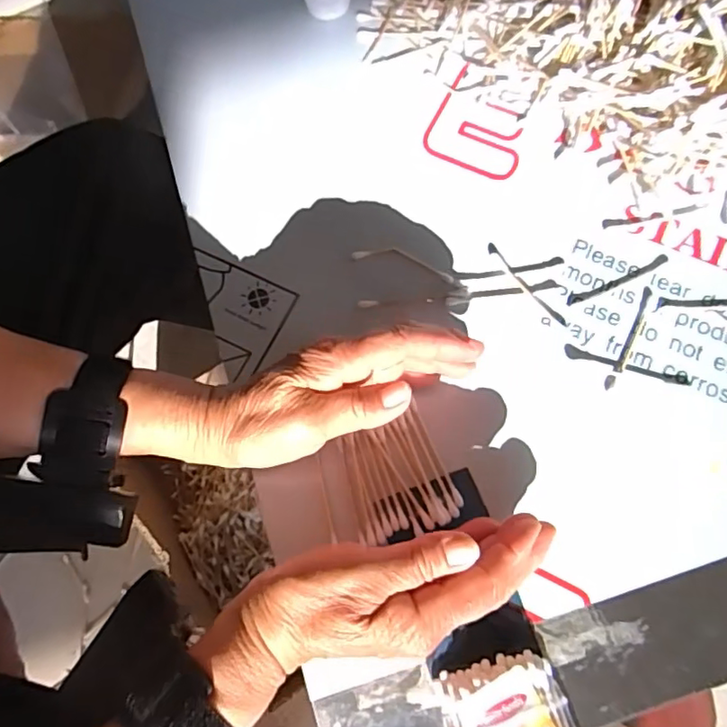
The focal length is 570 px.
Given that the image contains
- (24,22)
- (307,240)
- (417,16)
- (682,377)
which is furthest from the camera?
(24,22)

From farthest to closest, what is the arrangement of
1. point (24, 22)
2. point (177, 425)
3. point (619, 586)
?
point (24, 22), point (619, 586), point (177, 425)

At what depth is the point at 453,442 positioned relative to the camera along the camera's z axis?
343 mm

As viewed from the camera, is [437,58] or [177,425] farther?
[437,58]

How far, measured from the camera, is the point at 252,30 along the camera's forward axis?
0.449 metres

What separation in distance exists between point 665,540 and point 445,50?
36.7 cm

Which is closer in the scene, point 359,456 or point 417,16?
point 359,456

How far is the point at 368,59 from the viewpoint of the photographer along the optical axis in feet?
1.400

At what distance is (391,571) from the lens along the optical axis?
9.95 inches

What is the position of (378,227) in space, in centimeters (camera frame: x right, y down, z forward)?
(1.0, -9.3, 38.9)

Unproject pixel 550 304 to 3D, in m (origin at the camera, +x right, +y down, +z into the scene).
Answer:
(0.120, -0.038, 0.366)

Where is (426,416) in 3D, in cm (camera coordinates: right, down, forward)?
(3.8, 3.2, 34.8)

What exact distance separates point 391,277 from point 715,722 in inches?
28.02

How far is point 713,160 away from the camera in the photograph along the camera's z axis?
36.8 centimetres

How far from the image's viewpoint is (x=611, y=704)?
0.298 meters

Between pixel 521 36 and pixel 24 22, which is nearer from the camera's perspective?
pixel 521 36

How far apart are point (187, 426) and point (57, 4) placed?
1.188 meters

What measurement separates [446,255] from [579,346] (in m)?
0.104

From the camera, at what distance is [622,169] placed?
39.0 centimetres

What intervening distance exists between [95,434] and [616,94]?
38.6cm

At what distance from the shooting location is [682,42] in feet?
1.201

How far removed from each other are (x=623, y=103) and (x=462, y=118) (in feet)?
0.352

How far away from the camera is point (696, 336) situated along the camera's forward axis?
35.6 cm
